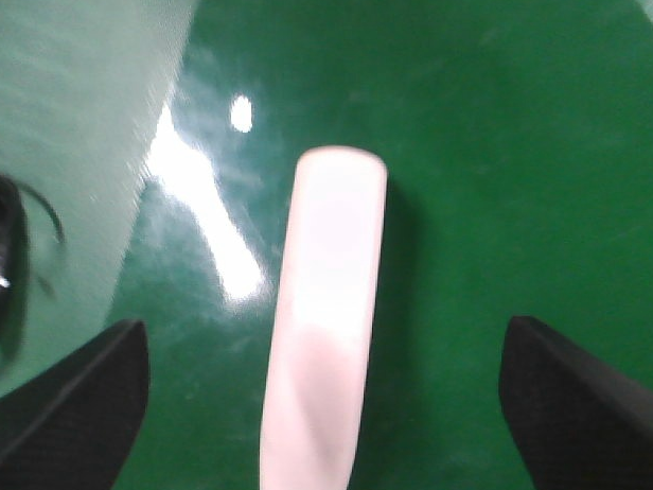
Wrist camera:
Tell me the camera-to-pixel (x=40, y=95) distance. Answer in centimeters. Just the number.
27.8
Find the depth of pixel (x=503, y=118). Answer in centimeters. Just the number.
25.9
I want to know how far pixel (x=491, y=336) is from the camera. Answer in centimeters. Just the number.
25.2
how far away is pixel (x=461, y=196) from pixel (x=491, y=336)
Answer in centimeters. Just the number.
6.9
